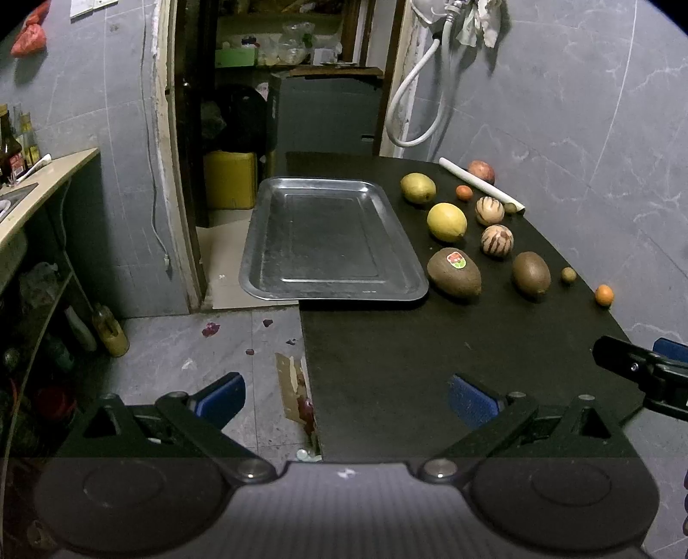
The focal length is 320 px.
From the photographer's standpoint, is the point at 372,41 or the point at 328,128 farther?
the point at 372,41

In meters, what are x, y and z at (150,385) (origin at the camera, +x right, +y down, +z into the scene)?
(-0.716, 0.320, 0.961)

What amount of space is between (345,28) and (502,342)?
2.12m

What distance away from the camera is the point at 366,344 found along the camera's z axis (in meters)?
0.29

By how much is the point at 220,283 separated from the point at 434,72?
1.21 metres

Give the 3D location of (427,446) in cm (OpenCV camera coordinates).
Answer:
(6.2, 11.6, 22.3)

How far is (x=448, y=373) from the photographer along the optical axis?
0.28 metres

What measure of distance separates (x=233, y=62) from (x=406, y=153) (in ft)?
4.58

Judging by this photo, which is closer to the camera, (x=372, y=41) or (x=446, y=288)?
(x=446, y=288)

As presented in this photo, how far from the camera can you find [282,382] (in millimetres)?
795

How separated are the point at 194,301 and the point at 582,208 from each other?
1318 mm

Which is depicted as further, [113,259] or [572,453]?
[113,259]

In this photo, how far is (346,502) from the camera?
48mm

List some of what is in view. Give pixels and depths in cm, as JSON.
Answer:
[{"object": "bottle", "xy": [110, 329], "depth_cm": 95.4}, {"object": "sticker", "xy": [456, 259], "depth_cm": 34.0}, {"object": "empty metal tray", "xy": [333, 238], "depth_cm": 41.8}, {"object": "white tube", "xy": [481, 185], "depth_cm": 63.3}]

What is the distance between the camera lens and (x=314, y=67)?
1.18 meters

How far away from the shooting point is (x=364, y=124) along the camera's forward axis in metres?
1.23

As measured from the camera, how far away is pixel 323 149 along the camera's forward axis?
127.0cm

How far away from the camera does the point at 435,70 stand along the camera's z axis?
0.76 m
